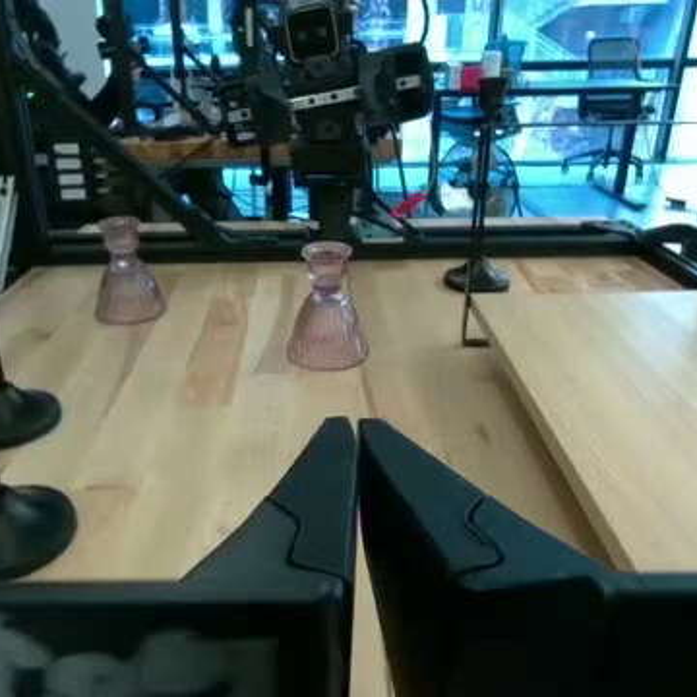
[INFO] hand move to the black holder @ (10, 531): 6.4 inches to the left, 5.7 inches down and 6.8 inches forward
